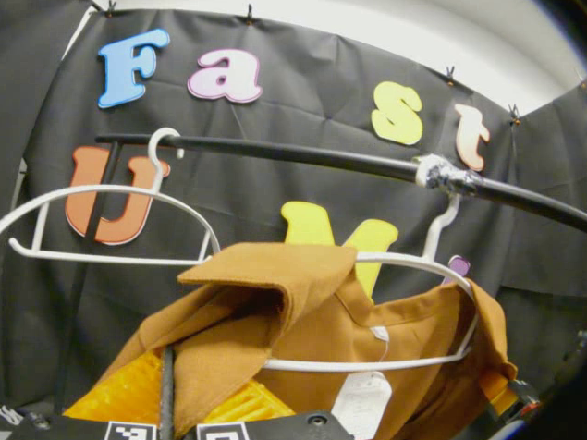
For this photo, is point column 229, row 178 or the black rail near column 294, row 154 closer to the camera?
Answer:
The black rail near column 294, row 154
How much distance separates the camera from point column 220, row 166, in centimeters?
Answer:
74.8 cm
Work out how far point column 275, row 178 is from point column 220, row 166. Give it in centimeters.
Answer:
15.1 cm
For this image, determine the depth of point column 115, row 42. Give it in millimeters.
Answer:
745 mm
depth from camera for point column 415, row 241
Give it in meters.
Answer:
0.782 m
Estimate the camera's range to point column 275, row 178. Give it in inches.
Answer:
30.0 in
